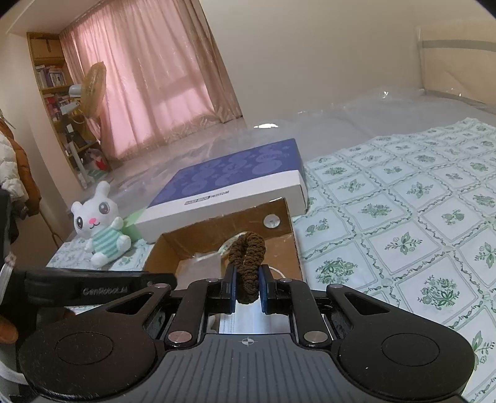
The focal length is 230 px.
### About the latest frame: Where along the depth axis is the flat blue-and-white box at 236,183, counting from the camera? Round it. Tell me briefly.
Estimated at 17 inches.

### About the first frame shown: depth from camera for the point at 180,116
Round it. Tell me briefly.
Looks like 72 inches.

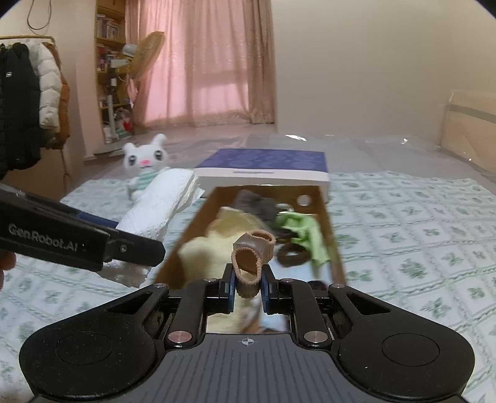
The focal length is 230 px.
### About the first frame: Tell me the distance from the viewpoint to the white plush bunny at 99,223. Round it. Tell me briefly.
About 18 inches.

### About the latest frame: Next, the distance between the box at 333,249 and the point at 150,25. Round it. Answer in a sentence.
I get 99 inches.

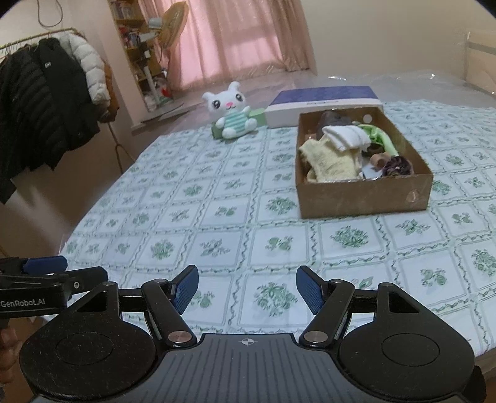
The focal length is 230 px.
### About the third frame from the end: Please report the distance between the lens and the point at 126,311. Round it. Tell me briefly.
Close to 3 inches.

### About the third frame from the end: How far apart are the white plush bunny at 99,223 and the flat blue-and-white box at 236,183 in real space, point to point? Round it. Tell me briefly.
Approximately 13 inches.

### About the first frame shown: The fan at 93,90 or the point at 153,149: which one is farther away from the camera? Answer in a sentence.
I think the point at 153,149.

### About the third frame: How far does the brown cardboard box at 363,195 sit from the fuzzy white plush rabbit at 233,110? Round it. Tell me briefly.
roughly 20 inches

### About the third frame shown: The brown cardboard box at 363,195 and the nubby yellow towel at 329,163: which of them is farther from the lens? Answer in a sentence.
That would be the nubby yellow towel.

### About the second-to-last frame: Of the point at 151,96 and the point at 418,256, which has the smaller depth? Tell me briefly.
Going with the point at 418,256.

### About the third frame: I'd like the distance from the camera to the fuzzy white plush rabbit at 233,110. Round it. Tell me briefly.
Roughly 26 inches from the viewpoint.

